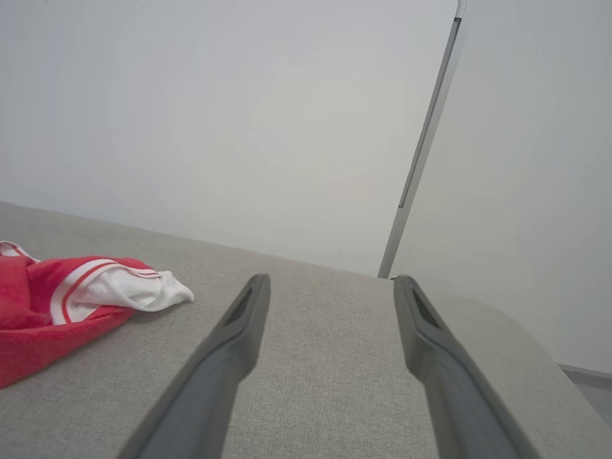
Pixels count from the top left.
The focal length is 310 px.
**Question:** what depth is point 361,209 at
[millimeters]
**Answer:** About 687 millimeters from the camera.

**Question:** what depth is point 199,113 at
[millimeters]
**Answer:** About 645 millimeters from the camera.

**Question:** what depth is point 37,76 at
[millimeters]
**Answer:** About 644 millimeters from the camera.

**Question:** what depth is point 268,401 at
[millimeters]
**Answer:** About 262 millimeters from the camera.

